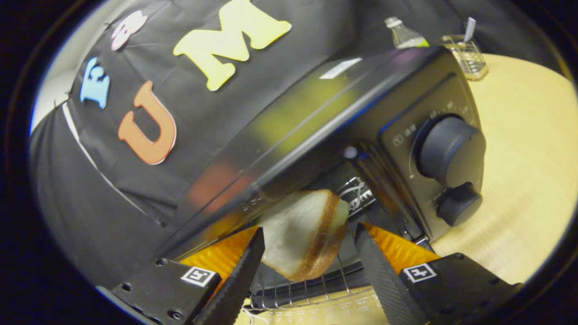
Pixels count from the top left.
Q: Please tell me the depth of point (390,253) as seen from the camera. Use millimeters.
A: Roughly 91 mm.
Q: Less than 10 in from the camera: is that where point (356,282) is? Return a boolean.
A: True
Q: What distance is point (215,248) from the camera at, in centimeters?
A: Roughly 10.7 cm.
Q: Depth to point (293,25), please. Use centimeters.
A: Roughly 40.8 cm.
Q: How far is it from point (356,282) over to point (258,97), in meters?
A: Around 0.531 m.
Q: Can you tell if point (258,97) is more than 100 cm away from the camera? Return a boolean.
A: False
